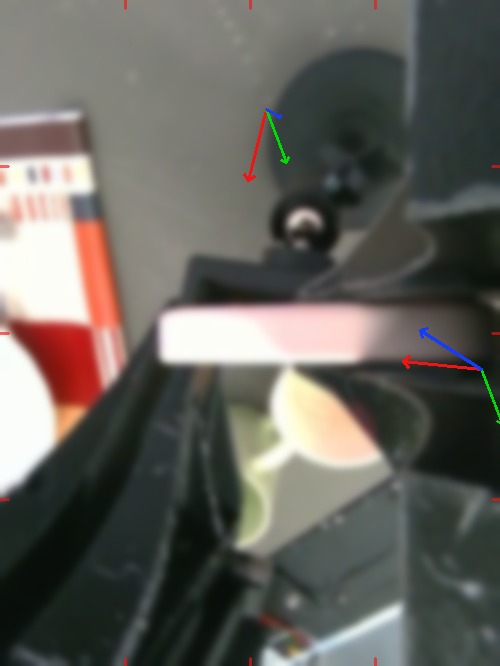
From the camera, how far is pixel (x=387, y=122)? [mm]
about 314 millimetres
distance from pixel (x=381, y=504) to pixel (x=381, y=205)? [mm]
about 273 millimetres
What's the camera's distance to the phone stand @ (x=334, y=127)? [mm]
about 321 millimetres
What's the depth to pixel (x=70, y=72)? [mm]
about 354 millimetres
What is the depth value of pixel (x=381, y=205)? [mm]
about 339 millimetres
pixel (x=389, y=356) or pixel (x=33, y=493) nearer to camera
pixel (x=389, y=356)
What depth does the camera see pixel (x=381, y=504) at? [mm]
about 460 millimetres
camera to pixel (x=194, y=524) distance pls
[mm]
about 162 millimetres
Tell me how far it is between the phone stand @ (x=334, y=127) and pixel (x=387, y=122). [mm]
about 34 millimetres
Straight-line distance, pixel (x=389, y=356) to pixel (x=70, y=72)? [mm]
about 362 millimetres
